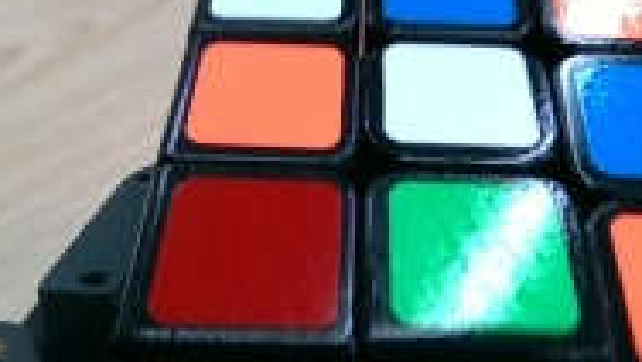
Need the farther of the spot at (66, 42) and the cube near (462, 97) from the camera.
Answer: The spot at (66, 42) is the more distant one.
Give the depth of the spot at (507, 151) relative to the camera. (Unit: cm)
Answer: Roughly 8cm from the viewpoint.
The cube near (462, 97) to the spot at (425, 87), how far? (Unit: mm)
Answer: Close to 4mm.
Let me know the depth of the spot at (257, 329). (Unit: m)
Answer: The camera is 0.06m from the spot at (257, 329).
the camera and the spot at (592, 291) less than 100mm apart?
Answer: yes
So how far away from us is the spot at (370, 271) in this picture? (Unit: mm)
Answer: I'd say 68mm.
